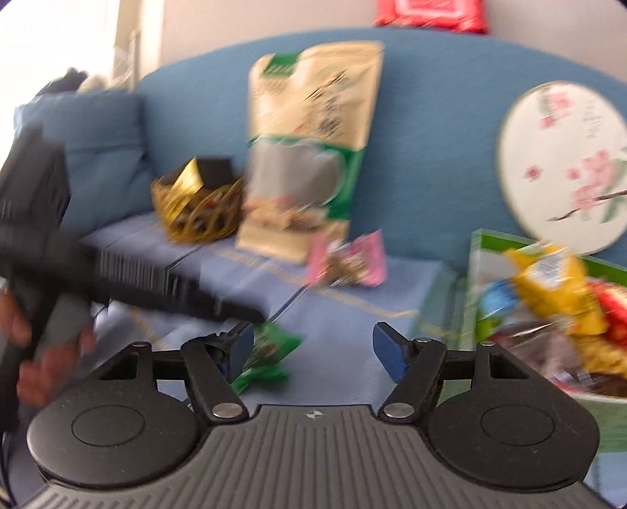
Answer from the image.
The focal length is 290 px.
**Question:** Camera distance of the spot at pixel 486,328? Answer in centimetres. Use a full sentence.
**Answer:** Seen from the camera, the spot at pixel 486,328 lies at a depth of 18.3 cm.

**Question:** Is the spot at pixel 326,47 or the spot at pixel 141,329 the nearer one? Use a full sentence.
**Answer:** Of the spot at pixel 326,47 and the spot at pixel 141,329, the lower depth value goes to the spot at pixel 141,329.

**Question:** Relative to the camera, is the spot at pixel 90,278 nearer than the spot at pixel 316,120?
**Answer:** Yes.

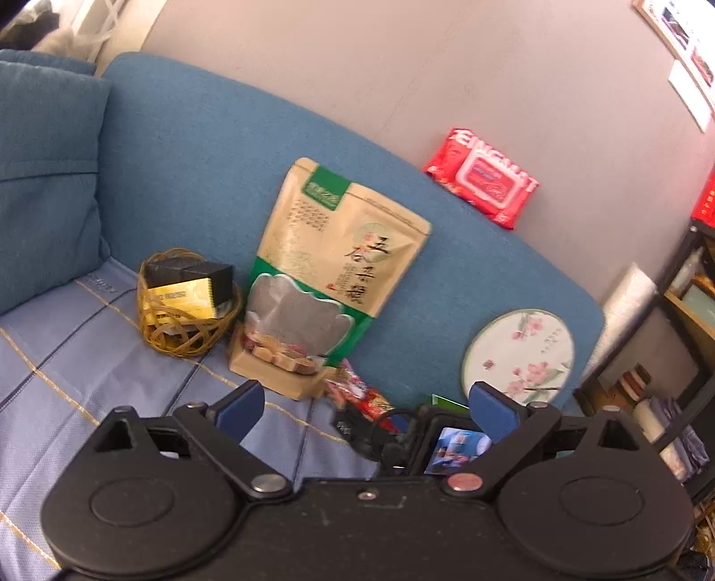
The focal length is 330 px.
**Question:** Camera distance of the spot at pixel 134,181? Answer in centimetres. Use a full sentence.
**Answer:** Seen from the camera, the spot at pixel 134,181 lies at a depth of 39.2 cm.

**Question:** Is the spot at pixel 108,377 or the spot at pixel 571,54 the nearer one? Use a full sentence.
**Answer:** Of the spot at pixel 108,377 and the spot at pixel 571,54, the lower depth value goes to the spot at pixel 108,377.

**Question:** Relative to the camera, is the spot at pixel 554,194 nearer than the spot at pixel 348,221?
**Answer:** No.

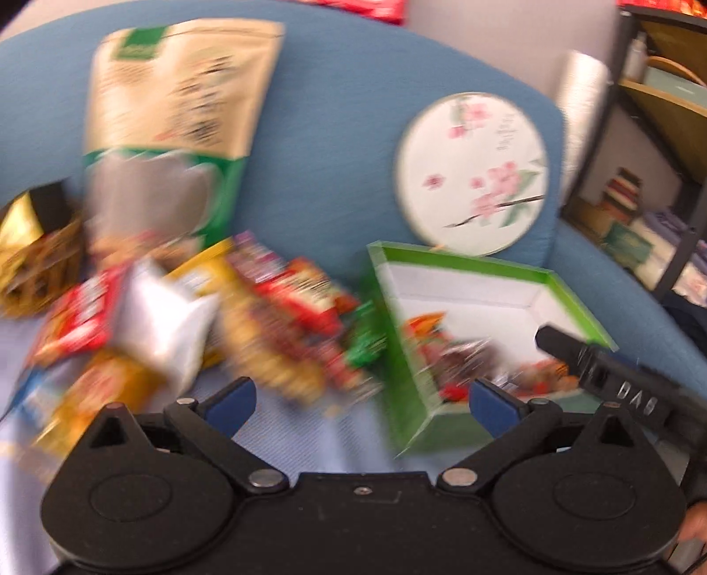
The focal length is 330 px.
**Question:** Camera distance of the spot at pixel 388,337? Answer in centimetres. Use a full sentence.
**Answer:** Seen from the camera, the spot at pixel 388,337 lies at a depth of 27.5 cm.

**Question:** Is the spot at pixel 250,140 or the spot at pixel 500,263 the nearer one? Use a full sentence.
**Answer:** Of the spot at pixel 250,140 and the spot at pixel 500,263, the lower depth value goes to the spot at pixel 250,140.

**Question:** Relative to the camera, is the spot at pixel 367,400 nearer than the spot at pixel 215,316?
**Answer:** No.

